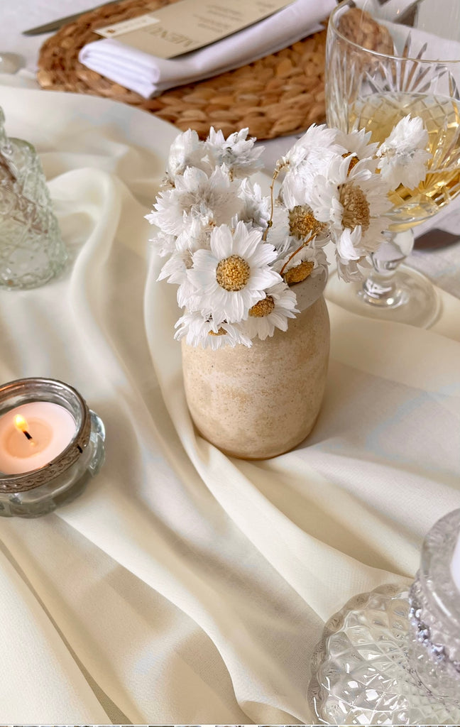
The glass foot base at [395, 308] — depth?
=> 72.4 cm
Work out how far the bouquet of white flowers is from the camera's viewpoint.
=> 49.7 cm
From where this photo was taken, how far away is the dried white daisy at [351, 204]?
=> 47.7 cm
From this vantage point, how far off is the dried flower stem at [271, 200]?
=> 49.9 cm
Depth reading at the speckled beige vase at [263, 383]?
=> 56.0 cm
